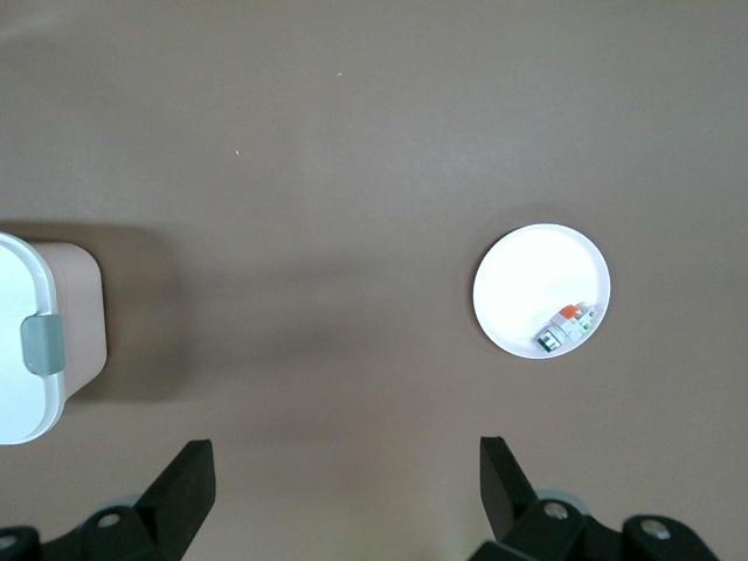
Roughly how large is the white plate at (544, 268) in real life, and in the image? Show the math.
True size ≈ 18.6 cm
Edge pixels: (473, 291), (610, 291)
Apparent size = 610 - 473 = 137 px
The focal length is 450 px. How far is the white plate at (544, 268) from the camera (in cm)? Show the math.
Distance from the camera = focal length * true size / apparent size = 450 * 18.6 / 137 = 61.1 cm
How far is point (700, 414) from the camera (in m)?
0.65
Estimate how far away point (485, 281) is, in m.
0.61
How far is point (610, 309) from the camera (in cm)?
62.8
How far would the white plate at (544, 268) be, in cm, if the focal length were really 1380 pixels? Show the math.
Distance from the camera = focal length * true size / apparent size = 1380 * 18.6 / 137 = 187.4 cm
